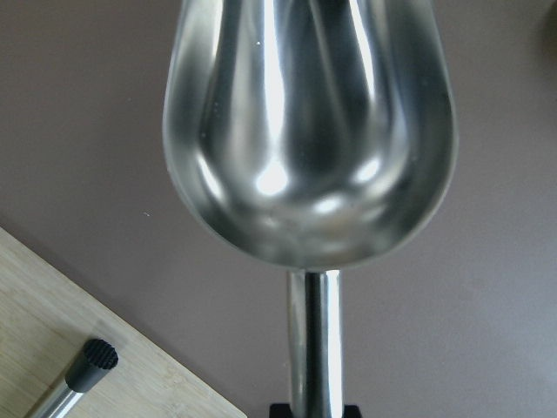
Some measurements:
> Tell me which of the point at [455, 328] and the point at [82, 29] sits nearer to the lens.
the point at [82, 29]
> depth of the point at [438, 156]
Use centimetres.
18.6 cm
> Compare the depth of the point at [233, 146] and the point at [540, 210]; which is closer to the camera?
the point at [233, 146]
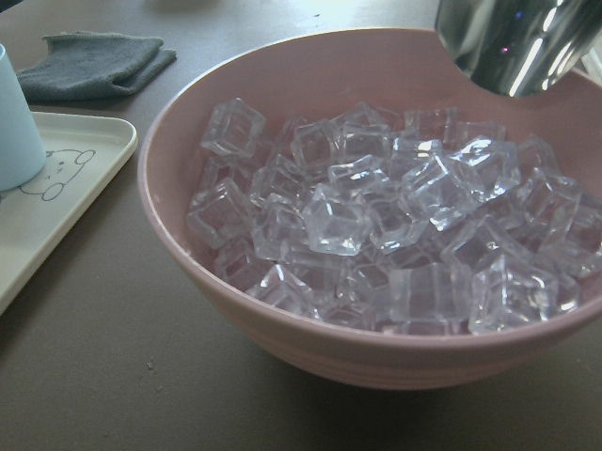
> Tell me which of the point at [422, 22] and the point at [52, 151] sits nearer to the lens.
the point at [52, 151]
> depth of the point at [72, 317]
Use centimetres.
23.9 cm
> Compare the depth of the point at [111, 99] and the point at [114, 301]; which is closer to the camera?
the point at [114, 301]
